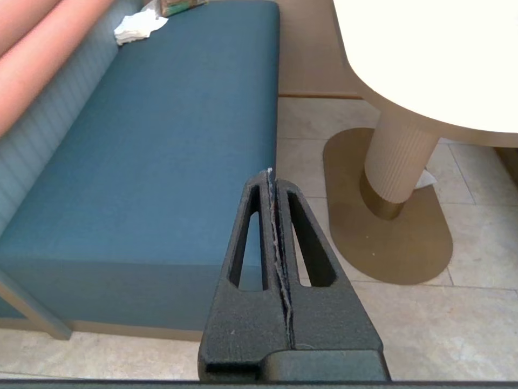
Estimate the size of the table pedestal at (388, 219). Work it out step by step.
Real size ≈ 47.8 cm
Edge pixels: (376, 129), (397, 283)
Apparent size = √((397 - 376)² + (283 - 129)²) = 155 px
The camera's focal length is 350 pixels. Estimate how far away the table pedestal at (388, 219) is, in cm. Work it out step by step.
Distance = focal length · real size / apparent size = 350 · 47.8 / 155 = 107.9 cm
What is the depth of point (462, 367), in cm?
91.2
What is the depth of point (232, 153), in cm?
77.8
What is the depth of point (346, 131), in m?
1.511
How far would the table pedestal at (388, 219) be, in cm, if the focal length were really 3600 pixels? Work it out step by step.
Distance = focal length · real size / apparent size = 3600 · 47.8 / 155 = 1110.2 cm
